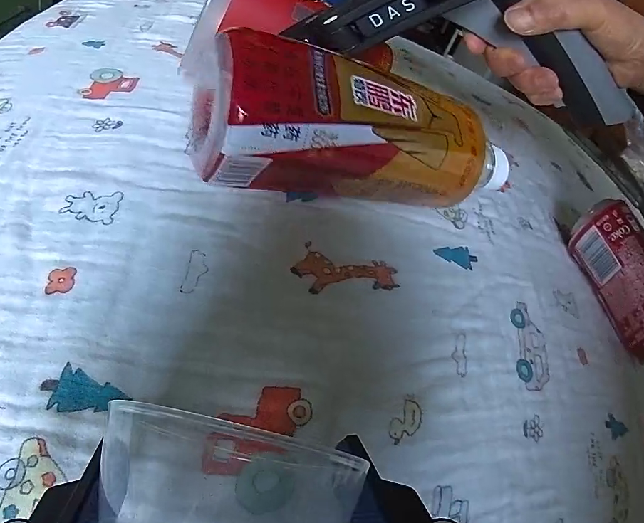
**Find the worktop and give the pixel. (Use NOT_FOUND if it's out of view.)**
(157, 272)

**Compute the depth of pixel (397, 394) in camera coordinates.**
From where the picture was taken, pixel (397, 394) is about 0.169 metres away.

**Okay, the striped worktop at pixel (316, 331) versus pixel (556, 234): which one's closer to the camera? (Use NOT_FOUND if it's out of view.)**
NOT_FOUND

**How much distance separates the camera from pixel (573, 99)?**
The distance between the lens and pixel (573, 99) is 0.218 metres.

